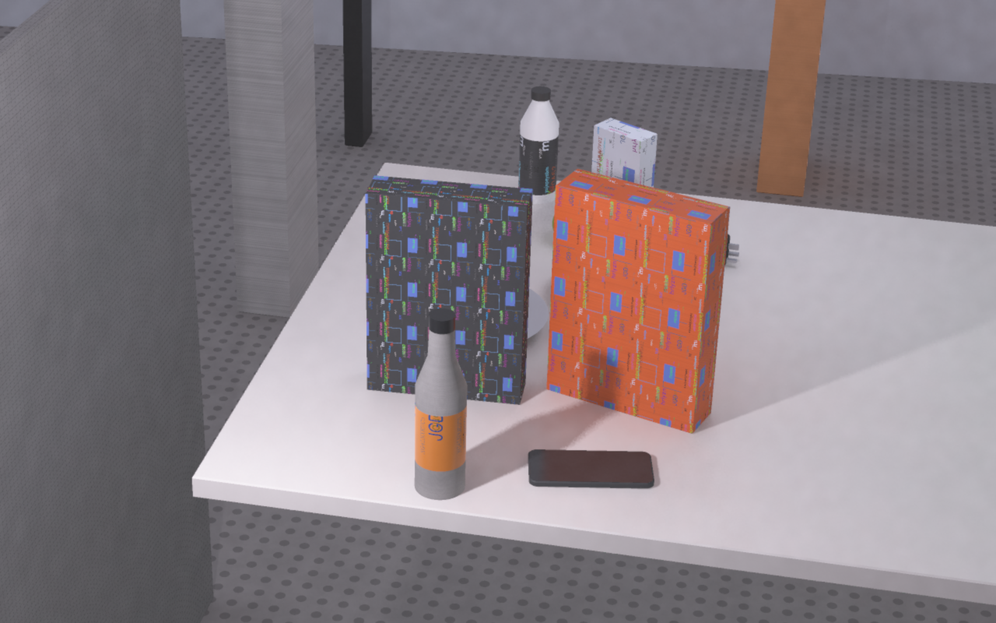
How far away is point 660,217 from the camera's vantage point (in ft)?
7.429

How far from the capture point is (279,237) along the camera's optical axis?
14.542 feet

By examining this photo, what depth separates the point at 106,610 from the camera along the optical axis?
9.871 ft

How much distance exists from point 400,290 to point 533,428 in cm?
23.8

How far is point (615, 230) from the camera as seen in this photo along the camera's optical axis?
2303 mm

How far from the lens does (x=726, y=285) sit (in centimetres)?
272.5

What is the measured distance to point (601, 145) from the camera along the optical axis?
279.5 cm

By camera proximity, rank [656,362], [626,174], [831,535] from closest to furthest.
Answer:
[831,535], [656,362], [626,174]

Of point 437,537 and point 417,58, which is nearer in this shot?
point 437,537

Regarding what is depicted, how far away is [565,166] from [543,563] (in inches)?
73.90

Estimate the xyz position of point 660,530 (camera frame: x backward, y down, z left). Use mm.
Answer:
(-2189, 251, -186)

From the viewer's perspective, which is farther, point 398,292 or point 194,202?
point 194,202

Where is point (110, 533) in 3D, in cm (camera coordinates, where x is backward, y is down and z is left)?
(-298.6, 34.8, 60.6)

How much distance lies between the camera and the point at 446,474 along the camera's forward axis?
2215 mm

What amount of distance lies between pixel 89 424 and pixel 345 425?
2.072 feet

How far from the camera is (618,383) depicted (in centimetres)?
239.6

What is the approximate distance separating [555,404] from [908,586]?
0.518 m

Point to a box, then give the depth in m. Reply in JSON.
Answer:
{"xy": [453, 270], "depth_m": 2.345}
